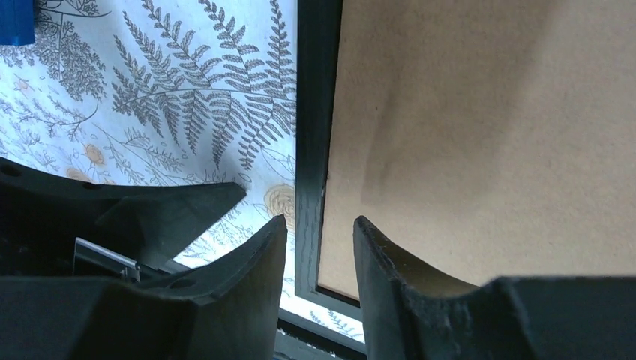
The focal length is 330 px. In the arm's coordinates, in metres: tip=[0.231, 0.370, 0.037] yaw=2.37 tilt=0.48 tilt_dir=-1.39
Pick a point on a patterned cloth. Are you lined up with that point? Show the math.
Patterned cloth: pixel (148, 88)
Spot straight below the gripper: (336, 196)
Error right in the picture ≈ -0.122 m
Error up in the picture ≈ 0.040 m
Picture right, in the arm's axes = (cos(yaw), sin(yaw)) = (cos(2.37), sin(2.37)) = (-0.717, 0.697)
Picture up, in the arm's axes = (-sin(yaw), cos(yaw)) = (-0.697, -0.717)
Move = error right × picture right + error up × picture up = -0.122 × (-0.717, 0.697) + 0.040 × (-0.697, -0.717) = (0.060, -0.114) m
Goal = tip + move = (0.231, 0.370) + (0.060, -0.114) = (0.291, 0.256) m
Distance to move = √(0.060² + (-0.114)²) = 0.129 m
Lined up (within 0.02 m)? 0.129 ≥ 0.02, so no
